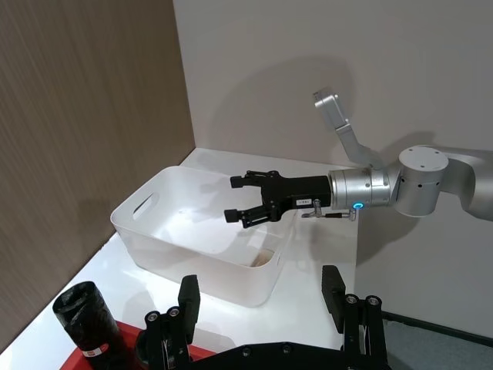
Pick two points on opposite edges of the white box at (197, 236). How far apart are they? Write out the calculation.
Real span ≈ 20.6 cm
Edges: (183, 275), (221, 174)
Apparent span = sqrt((221 - 183)^2 + (275 - 174)^2) = 108 px
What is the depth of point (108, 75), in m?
0.57
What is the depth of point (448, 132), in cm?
67.9
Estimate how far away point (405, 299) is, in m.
1.01
